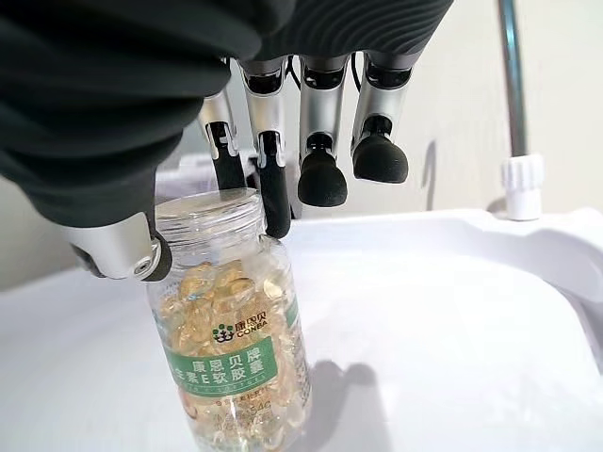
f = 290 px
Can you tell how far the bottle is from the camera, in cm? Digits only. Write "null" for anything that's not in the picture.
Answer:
8.3
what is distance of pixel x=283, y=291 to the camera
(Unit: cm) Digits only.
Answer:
9.2
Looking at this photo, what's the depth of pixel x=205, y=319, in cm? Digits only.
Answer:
8.2
